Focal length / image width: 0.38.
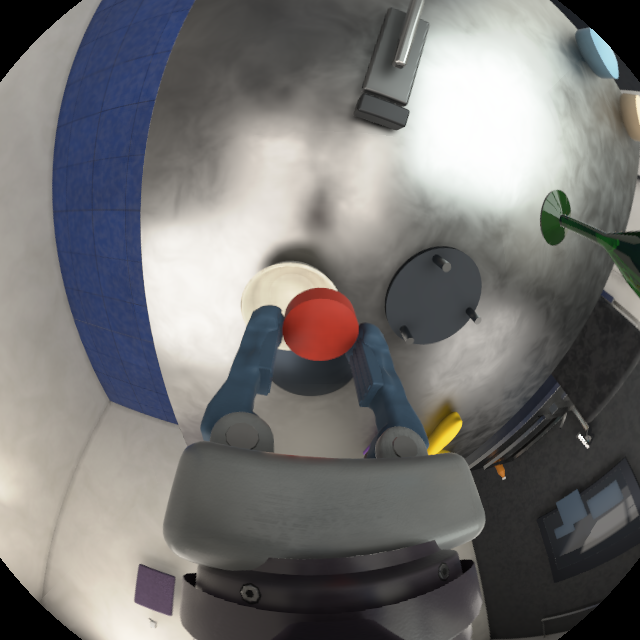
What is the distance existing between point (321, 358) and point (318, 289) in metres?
0.04

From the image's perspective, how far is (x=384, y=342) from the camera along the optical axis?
11.3cm

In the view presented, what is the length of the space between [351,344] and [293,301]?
35 millimetres

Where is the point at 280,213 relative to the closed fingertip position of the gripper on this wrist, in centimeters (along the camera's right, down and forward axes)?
(-4.1, -12.2, 11.7)

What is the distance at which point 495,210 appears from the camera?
0.764 ft

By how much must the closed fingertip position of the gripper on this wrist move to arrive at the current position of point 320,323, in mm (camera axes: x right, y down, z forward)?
(2, -5, -17)

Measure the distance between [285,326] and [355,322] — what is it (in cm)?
3.2

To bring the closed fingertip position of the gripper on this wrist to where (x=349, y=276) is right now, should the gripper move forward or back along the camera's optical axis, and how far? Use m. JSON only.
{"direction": "forward", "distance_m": 0.162}

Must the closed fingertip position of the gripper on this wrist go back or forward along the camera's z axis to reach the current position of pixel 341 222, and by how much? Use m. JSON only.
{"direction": "forward", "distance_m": 0.125}

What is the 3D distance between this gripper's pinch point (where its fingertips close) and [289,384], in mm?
267

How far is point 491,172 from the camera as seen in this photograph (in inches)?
8.08

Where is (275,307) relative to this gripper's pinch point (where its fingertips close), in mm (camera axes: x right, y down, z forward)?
(-19, -13, -13)

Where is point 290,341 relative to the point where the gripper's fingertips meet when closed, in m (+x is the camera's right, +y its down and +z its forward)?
(-0.012, 0.003, -0.010)

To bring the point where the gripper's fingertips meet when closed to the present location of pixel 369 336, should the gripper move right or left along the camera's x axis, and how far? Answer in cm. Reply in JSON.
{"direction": "right", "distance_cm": 2.5}

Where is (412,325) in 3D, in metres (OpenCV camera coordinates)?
(0.129, 0.008, 0.319)

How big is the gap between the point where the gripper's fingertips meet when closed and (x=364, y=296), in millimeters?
190

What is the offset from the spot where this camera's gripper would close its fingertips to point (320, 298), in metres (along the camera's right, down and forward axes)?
(0.002, -0.016, -0.020)

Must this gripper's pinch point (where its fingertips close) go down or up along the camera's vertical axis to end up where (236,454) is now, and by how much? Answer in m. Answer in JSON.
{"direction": "down", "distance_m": 0.020}

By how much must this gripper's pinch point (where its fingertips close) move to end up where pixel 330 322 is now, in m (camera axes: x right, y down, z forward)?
(0.006, -0.006, -0.017)

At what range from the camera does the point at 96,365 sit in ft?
5.01
